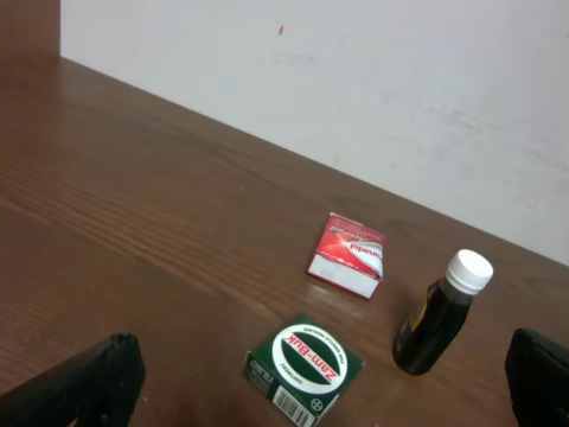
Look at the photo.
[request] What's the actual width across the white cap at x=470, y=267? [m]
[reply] 0.029 m
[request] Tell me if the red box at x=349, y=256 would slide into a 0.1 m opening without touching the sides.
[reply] yes
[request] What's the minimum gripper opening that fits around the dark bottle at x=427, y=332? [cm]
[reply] 3.3 cm
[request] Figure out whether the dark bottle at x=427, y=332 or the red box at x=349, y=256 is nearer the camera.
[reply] the dark bottle
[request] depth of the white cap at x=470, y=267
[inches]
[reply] 10.9 in
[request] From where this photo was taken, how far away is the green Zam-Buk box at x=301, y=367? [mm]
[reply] 258 mm
